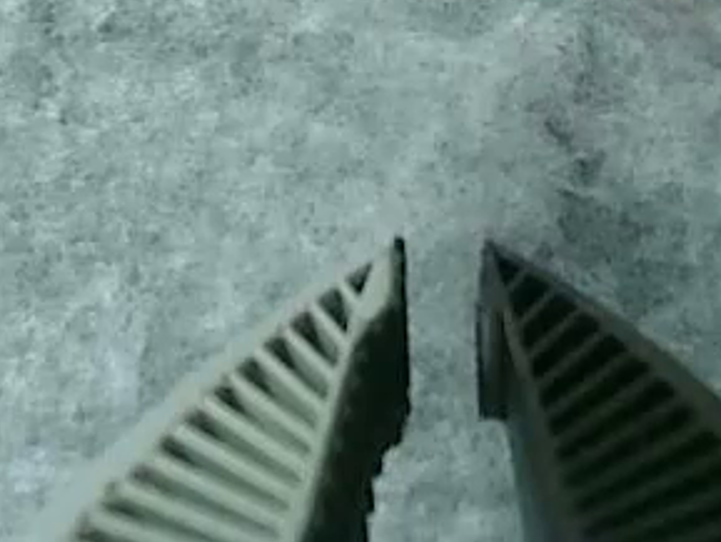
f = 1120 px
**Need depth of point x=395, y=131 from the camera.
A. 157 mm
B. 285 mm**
A.

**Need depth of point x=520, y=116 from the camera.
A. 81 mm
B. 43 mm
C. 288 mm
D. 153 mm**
D.

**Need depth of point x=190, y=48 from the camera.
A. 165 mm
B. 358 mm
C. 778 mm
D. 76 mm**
A.

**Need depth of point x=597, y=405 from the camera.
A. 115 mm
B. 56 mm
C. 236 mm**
A.

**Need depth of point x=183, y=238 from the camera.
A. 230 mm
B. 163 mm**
B.

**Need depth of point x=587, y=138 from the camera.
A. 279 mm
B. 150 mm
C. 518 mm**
B.

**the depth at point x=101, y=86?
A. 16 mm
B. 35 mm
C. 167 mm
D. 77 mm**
C.

